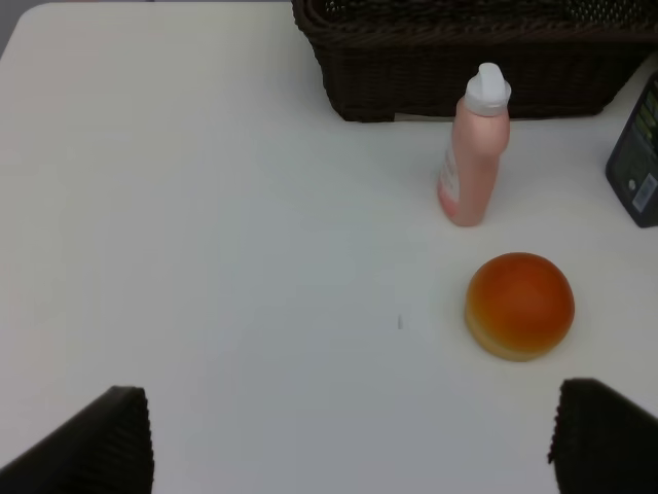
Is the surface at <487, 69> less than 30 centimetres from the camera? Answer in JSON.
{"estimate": false}
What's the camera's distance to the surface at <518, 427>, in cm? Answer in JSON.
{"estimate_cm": 39.0}
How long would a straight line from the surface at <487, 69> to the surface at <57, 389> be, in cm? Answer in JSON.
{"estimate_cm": 34.1}
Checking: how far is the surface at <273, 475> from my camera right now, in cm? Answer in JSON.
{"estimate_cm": 37.2}
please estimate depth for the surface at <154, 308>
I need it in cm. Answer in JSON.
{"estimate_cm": 43.6}
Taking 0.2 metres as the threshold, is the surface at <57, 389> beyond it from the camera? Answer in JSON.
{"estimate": true}
